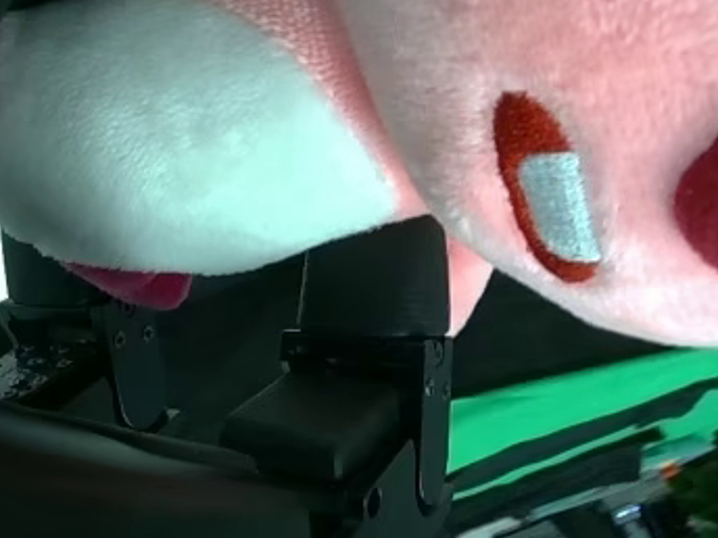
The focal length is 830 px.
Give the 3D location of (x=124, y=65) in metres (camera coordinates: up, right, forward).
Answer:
(0.019, -0.021, 0.075)

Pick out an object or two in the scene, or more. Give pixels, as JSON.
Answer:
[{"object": "doll", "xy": [660, 38]}]

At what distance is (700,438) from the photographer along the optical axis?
138.5 cm

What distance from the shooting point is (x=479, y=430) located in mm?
828

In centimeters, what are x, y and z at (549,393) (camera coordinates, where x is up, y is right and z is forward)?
(-12.0, 18.3, 79.5)

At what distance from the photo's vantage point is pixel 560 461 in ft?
3.736

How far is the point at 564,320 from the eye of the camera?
0.794m

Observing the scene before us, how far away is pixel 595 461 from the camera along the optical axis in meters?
1.215

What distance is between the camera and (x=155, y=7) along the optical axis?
7.6 cm

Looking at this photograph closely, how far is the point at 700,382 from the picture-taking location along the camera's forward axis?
94.1 centimetres

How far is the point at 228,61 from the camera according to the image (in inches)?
2.99

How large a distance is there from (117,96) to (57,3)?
0.013 metres
